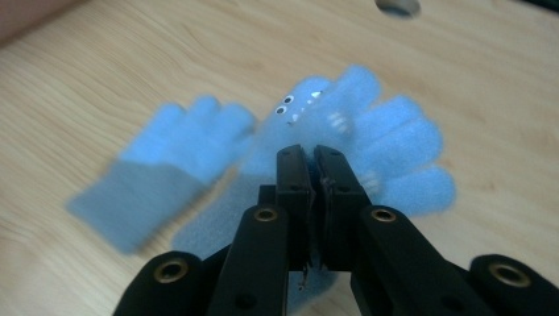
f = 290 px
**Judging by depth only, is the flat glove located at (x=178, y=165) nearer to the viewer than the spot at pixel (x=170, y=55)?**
yes

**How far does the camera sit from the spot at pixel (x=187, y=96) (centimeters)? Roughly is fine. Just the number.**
24

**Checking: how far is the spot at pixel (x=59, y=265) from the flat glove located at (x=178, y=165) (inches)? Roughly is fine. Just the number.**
4

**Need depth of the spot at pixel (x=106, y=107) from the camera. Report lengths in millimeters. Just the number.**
233

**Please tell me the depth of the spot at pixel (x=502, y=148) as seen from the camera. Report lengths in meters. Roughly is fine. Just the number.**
0.23

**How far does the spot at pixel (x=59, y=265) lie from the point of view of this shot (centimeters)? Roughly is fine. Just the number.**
17

